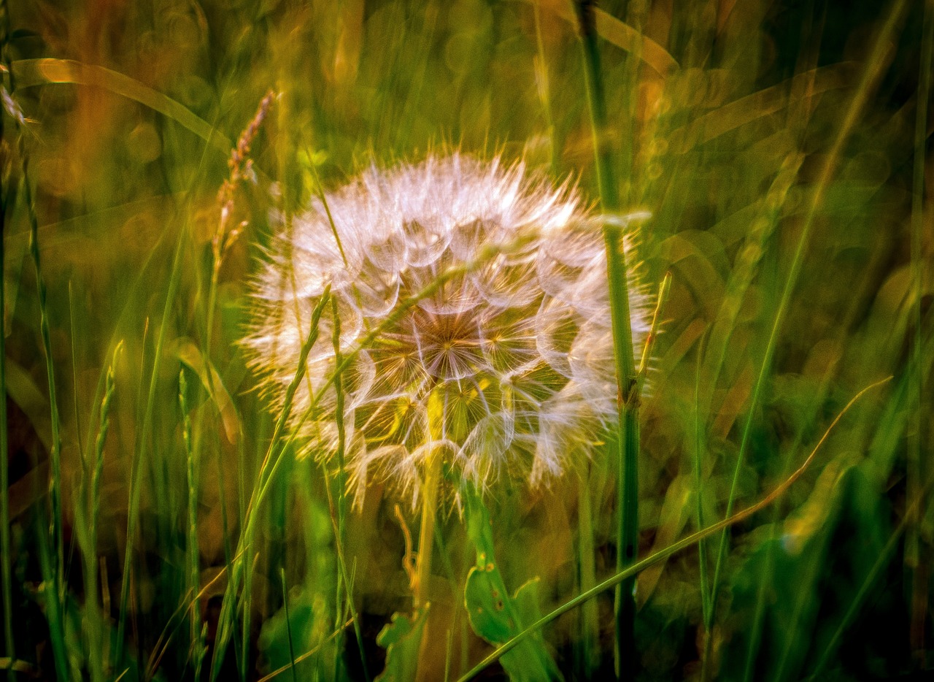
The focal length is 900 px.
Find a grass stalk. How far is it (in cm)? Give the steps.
Pixel: (55, 444)
Edge pixels: (22, 133), (63, 675)
Span in the image = √((63 − 22)² + (675 − 133)²) = 544 px
Real span ≈ 9.3 cm
Distance = focal length × real span ÷ span in the image = 900 × 9.3 ÷ 544 = 15.4 cm
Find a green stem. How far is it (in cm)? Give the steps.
Pixel: (670, 548)
Edge pixels: (461, 679), (887, 380)
Span in the image = √((887 − 461)² + (679 − 380)²) = 520 px
Real span ≈ 7.9 cm
Distance = focal length × real span ÷ span in the image = 900 × 7.9 ÷ 520 = 13.7 cm
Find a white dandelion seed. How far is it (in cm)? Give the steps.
Pixel: (459, 336)
Edge pixels: (254, 306), (641, 345)
Span in the image = √((641 − 254)² + (345 − 306)²) = 389 px
Real span ≈ 7.9 cm
Distance = focal length × real span ÷ span in the image = 900 × 7.9 ÷ 389 = 18.3 cm
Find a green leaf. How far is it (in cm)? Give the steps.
Pixel: (502, 605)
Edge pixels: (466, 495), (531, 680)
Span in the image = √((531 − 466)² + (680 − 495)²) = 196 px
Real span ≈ 3.6 cm
Distance = focal length × real span ÷ span in the image = 900 × 3.6 ÷ 196 = 16.5 cm
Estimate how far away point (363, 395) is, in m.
0.184
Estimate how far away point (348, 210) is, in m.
0.193
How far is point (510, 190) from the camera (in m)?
0.189
